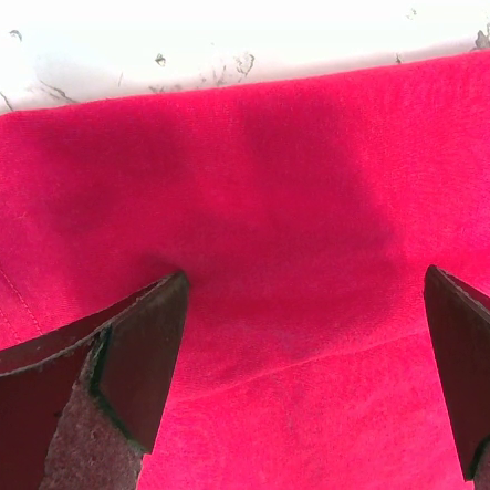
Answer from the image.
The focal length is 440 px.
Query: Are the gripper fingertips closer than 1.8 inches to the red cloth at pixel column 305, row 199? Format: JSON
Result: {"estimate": true}
